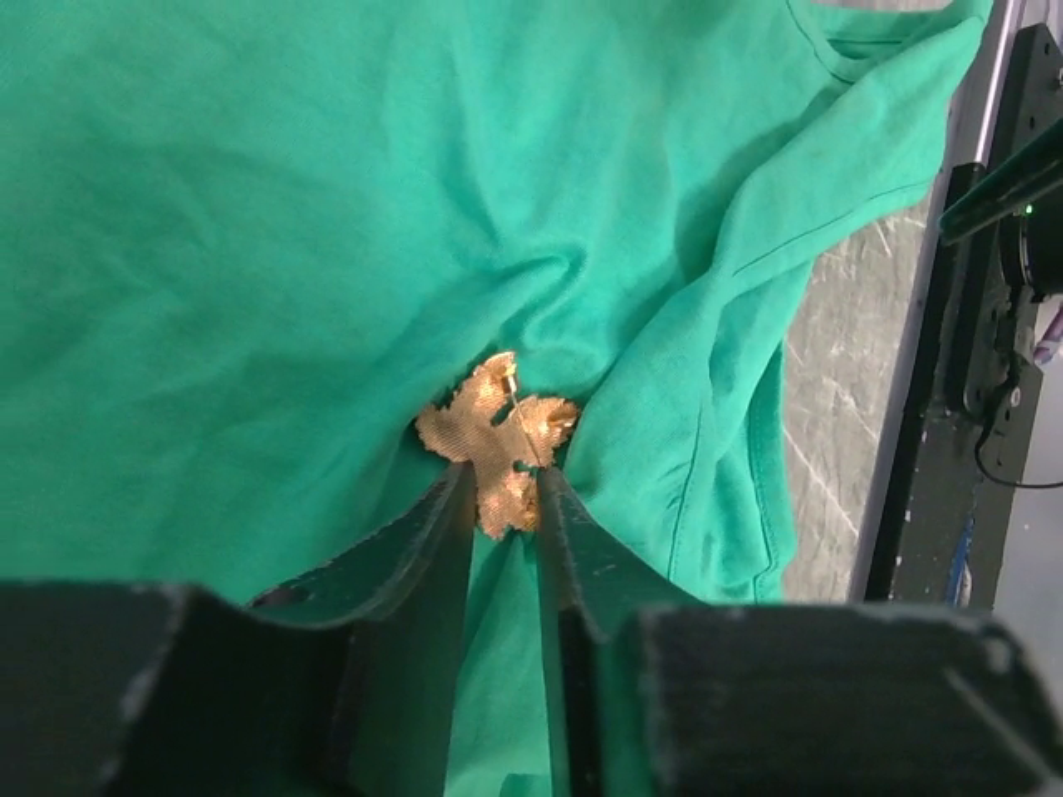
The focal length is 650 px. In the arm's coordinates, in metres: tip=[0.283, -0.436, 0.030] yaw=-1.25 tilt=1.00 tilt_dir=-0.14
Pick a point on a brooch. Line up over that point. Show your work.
Brooch: pixel (494, 435)
Going straight down, the gripper lands at: (483, 475)
Error right in the picture ≈ 0.003 m
Error up in the picture ≈ 0.009 m
Picture right, in the arm's axes = (cos(yaw), sin(yaw)) = (cos(-1.25), sin(-1.25)) = (0.315, -0.949)
Picture up, in the arm's axes = (-sin(yaw), cos(yaw)) = (0.949, 0.315)
Move = error right × picture right + error up × picture up = 0.003 × (0.315, -0.949) + 0.009 × (0.949, 0.315) = (0.009, 0.000) m
New position = tip + move = (0.283, -0.436) + (0.009, 0.000) = (0.292, -0.436) m
Distance to move = √(0.009² + 0.000²) = 0.009 m
Lined up already (within 0.02 m)? 0.009 < 0.02, so yes
